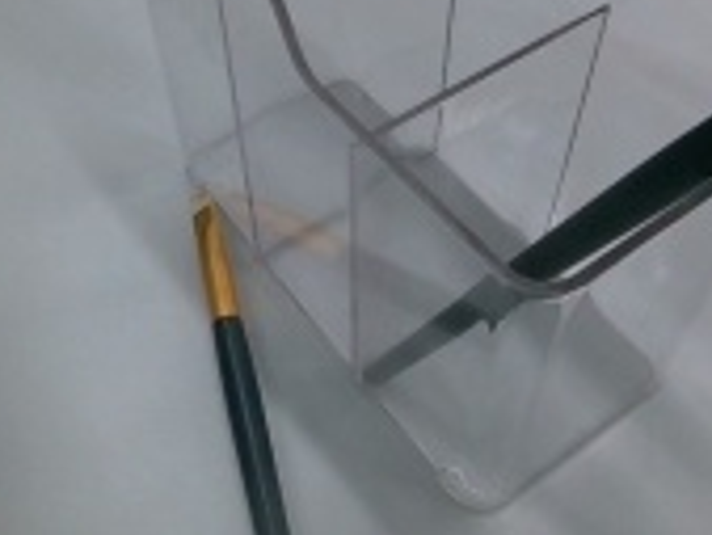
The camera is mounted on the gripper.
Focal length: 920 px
[INFO] point column 334, row 511 vs the holder seen at column 393, row 128 nearer camera: the holder seen at column 393, row 128
[INFO] point column 56, row 414 vs point column 360, row 254 nearer camera: point column 360, row 254
[INFO] point column 377, row 301 vs point column 309, row 334 nearer camera: point column 377, row 301
